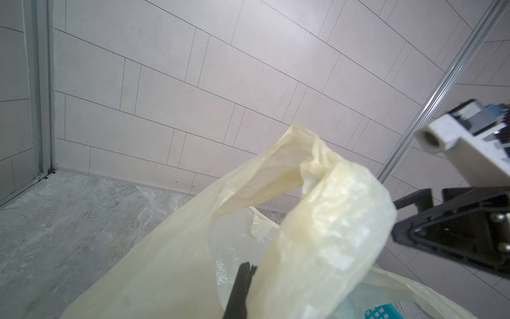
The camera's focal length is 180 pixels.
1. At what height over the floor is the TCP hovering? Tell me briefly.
The tool tip's height over the floor is 11 inches.
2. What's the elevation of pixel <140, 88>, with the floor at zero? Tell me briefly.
Measured up from the floor, pixel <140, 88> is at 10 inches.
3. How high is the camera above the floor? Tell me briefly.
The lens's height over the floor is 14 inches.
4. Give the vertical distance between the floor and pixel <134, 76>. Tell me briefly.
Relative to the floor, the height of pixel <134, 76> is 11 inches.
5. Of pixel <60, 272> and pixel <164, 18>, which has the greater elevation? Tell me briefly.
Of pixel <60, 272> and pixel <164, 18>, pixel <164, 18> is higher.
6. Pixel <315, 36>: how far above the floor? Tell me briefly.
Pixel <315, 36> is 22 inches above the floor.
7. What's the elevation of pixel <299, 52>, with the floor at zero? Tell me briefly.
Pixel <299, 52> is 20 inches above the floor.
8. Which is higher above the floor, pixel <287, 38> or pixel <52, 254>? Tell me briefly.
The one that's higher is pixel <287, 38>.
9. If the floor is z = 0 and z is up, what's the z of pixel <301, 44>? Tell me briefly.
Relative to the floor, the height of pixel <301, 44> is 21 inches.
